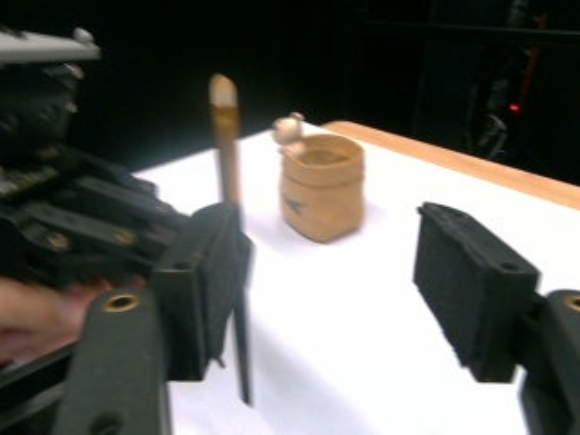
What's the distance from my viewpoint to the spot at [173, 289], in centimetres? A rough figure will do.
7 cm
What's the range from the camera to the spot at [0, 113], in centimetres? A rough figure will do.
14 cm
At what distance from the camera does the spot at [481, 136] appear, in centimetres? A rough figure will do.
181 cm
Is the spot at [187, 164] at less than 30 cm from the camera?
no
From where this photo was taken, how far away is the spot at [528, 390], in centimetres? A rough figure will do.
7 cm
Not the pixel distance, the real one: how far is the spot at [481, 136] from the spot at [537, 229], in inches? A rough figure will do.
65 in
